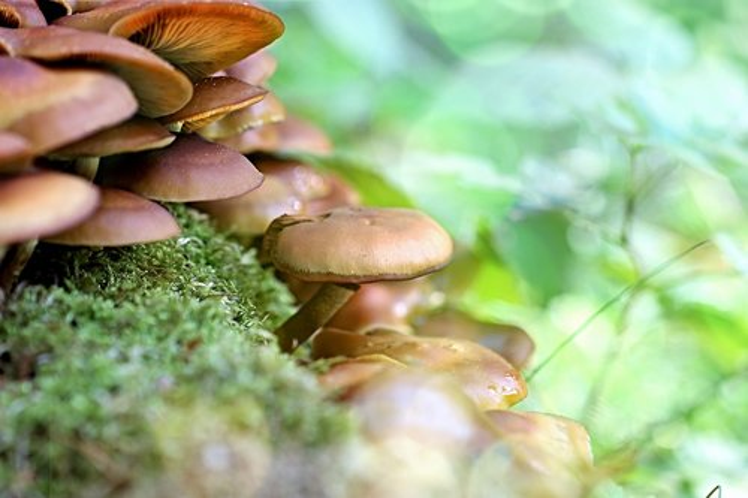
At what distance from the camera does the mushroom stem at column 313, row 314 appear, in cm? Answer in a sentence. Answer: The mushroom stem at column 313, row 314 is at a depth of 26.5 centimetres.
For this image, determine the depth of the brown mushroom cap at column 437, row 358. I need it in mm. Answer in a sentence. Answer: Measured from the camera, the brown mushroom cap at column 437, row 358 is 249 millimetres away.
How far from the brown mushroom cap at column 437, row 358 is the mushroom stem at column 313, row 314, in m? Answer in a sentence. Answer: The 3D distance between the mushroom stem at column 313, row 314 and the brown mushroom cap at column 437, row 358 comes to 0.031 metres.
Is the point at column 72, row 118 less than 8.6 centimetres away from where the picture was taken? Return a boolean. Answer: false
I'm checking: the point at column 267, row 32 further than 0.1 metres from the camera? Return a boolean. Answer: true
